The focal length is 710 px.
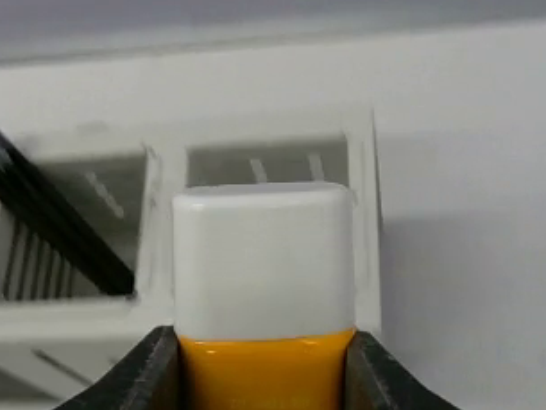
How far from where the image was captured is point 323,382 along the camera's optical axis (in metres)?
0.13

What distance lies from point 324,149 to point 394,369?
0.22 meters

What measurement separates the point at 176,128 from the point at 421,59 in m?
0.22

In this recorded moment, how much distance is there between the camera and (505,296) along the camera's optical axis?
401 mm

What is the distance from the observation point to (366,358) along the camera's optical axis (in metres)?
0.12

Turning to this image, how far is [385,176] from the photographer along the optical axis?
0.45 meters

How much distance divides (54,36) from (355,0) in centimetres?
23.9

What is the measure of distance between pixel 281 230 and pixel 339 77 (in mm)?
374

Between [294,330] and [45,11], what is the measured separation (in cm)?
49.1

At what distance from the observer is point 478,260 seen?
414 mm

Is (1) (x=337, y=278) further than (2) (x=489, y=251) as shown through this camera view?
No

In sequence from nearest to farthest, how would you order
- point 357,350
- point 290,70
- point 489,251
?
point 357,350 → point 489,251 → point 290,70

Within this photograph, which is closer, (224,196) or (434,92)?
(224,196)

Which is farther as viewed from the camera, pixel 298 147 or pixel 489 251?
pixel 489 251

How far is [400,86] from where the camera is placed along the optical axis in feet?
1.58

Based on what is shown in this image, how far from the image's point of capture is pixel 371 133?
1.033ft

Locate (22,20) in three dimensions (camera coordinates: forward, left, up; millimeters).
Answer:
(562, 198, 146)

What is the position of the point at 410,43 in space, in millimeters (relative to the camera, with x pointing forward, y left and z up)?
(496, -95, 111)

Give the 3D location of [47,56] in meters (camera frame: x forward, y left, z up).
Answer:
(0.558, 0.178, 0.116)

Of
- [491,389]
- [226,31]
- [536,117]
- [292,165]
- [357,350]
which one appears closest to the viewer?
[357,350]

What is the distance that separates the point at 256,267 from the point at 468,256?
0.31 meters

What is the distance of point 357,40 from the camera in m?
0.51

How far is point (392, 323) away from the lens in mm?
405
